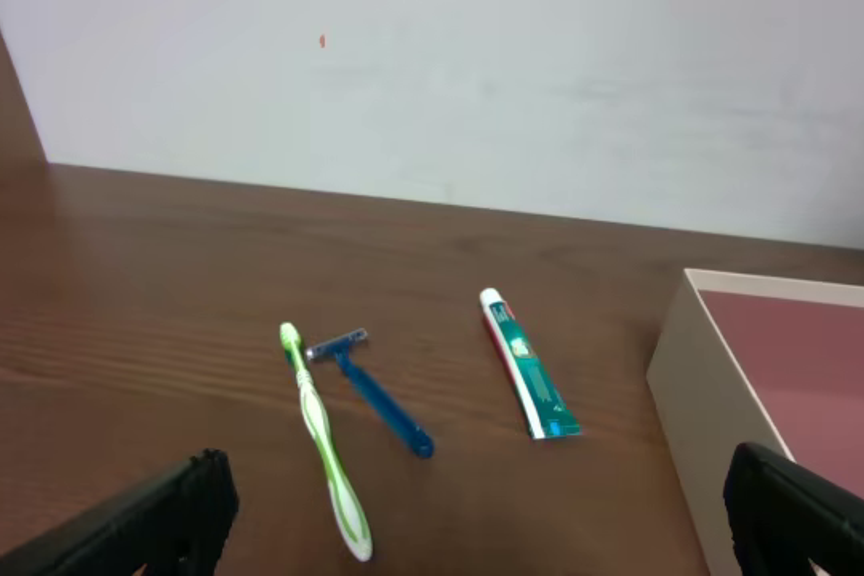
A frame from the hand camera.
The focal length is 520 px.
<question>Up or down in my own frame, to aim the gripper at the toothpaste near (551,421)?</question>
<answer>down</answer>
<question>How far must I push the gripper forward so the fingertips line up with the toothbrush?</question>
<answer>0.109 m</answer>
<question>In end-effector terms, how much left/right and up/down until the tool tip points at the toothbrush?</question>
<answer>0.058 m left, 0.139 m down</answer>
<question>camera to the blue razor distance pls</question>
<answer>0.369 m</answer>
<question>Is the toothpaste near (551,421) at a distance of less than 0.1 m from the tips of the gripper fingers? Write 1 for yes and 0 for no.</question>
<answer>0</answer>
